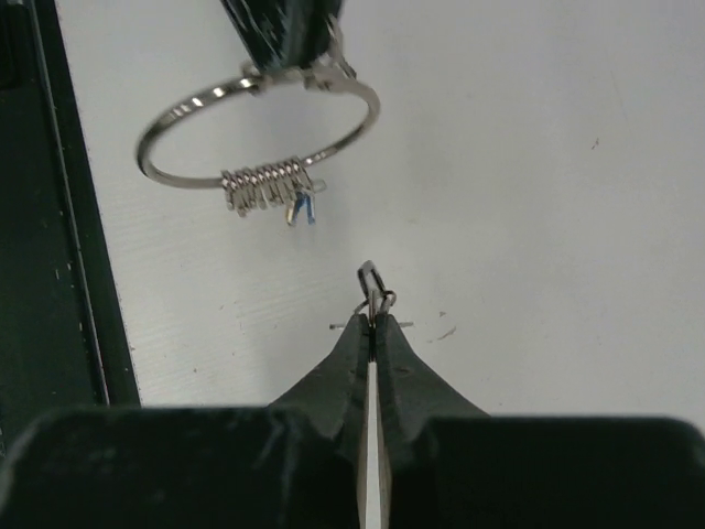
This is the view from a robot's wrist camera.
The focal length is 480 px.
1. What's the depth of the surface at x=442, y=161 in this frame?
38.9 centimetres.
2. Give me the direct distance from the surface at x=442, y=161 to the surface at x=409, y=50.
10.0 centimetres.
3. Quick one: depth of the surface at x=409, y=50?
39.9 centimetres.
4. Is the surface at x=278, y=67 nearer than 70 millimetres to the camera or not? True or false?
False.
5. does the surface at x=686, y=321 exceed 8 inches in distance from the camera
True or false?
True.
